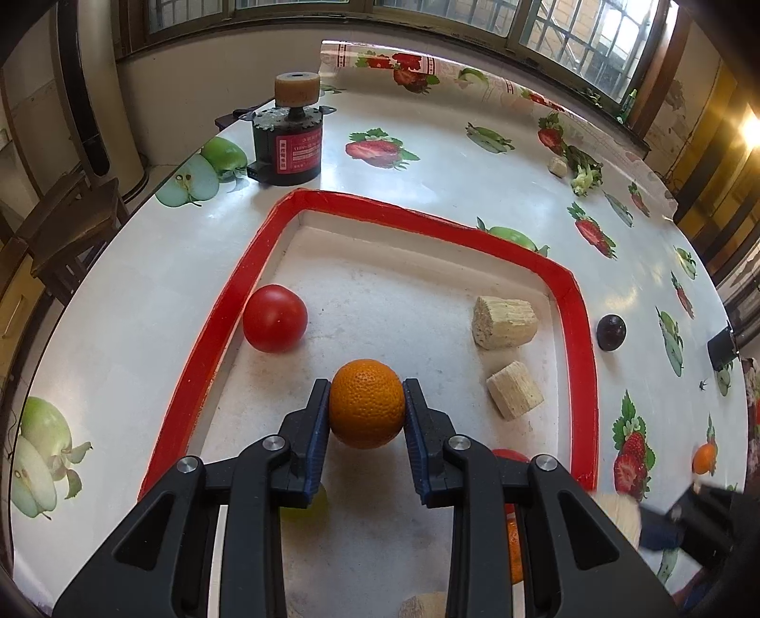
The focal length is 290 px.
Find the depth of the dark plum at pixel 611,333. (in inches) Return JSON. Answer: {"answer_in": 6.5}
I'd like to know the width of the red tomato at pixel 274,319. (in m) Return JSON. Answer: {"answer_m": 0.031}
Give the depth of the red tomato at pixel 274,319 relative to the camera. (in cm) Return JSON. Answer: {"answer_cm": 13.0}
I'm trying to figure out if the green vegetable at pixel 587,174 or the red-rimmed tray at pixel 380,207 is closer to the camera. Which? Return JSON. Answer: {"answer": "red-rimmed tray"}
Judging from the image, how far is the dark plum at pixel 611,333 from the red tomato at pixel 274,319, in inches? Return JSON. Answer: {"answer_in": 9.2}
